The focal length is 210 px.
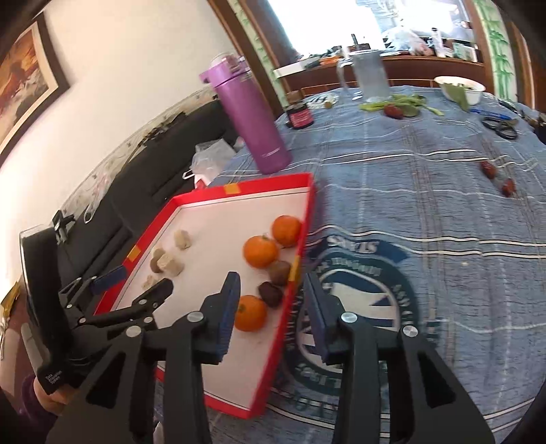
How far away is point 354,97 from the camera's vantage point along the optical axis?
418mm

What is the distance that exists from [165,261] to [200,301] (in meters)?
0.069

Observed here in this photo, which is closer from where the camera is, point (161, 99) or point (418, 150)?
point (418, 150)

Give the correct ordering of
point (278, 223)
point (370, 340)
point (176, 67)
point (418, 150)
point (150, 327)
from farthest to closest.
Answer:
1. point (176, 67)
2. point (418, 150)
3. point (278, 223)
4. point (150, 327)
5. point (370, 340)

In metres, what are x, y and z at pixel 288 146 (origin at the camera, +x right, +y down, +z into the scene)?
(0.037, -0.159, 0.403)

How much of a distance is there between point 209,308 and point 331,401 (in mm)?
108

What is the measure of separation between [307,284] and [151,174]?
3.674ft

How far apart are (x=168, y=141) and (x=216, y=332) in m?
1.213

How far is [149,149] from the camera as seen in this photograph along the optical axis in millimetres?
985

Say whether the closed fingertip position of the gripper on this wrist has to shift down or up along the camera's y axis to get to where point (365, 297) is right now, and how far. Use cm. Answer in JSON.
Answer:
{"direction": "down", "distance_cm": 2.0}

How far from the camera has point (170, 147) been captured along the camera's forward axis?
1.025 m

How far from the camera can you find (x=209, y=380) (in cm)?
13.9

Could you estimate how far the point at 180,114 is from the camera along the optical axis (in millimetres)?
1111

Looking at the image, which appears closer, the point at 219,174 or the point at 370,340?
the point at 370,340

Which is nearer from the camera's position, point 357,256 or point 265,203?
point 357,256

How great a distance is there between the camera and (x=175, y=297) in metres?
0.217

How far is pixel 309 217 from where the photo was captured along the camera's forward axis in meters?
0.216

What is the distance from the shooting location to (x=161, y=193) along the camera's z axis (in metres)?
0.989

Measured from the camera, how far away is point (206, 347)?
0.065 metres

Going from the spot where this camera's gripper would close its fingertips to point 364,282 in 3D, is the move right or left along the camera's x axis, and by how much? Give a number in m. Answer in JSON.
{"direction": "right", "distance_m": 0.077}

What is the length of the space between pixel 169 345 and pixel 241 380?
11.2cm

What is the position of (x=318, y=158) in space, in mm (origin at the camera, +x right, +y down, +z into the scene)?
(79, -110, 327)

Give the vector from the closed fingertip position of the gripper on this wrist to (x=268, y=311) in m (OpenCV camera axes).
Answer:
(-0.003, 0.038, 0.043)

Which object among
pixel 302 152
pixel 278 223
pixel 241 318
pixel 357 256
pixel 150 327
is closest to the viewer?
pixel 150 327

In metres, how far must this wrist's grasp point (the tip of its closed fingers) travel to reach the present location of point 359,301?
0.074

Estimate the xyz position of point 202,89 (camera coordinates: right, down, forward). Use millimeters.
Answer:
(-493, -985, 1242)

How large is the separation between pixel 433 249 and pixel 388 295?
0.063 metres
